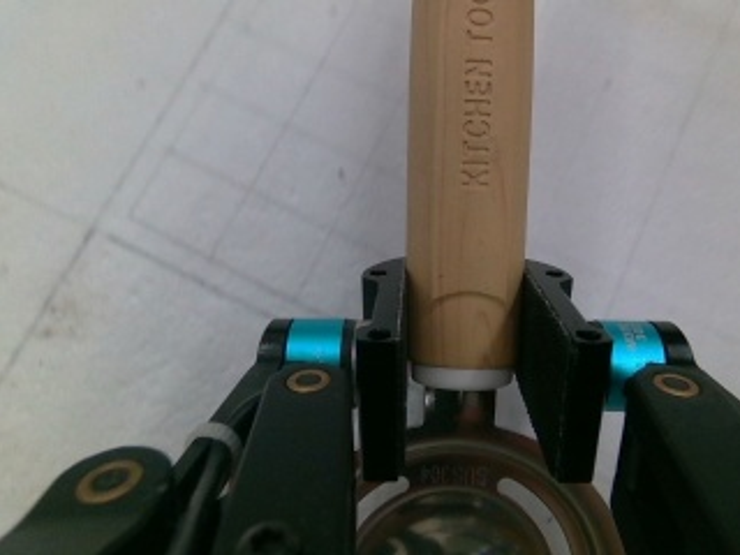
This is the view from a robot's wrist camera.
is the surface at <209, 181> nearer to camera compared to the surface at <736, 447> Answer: no
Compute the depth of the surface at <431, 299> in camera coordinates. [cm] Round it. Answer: approximately 9 cm
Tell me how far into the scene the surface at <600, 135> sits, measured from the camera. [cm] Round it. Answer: approximately 13 cm
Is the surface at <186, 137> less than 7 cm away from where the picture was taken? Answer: no
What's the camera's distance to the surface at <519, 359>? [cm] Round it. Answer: approximately 9 cm
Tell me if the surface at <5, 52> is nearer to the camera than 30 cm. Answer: yes
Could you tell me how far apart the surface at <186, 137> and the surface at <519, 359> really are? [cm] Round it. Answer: approximately 10 cm
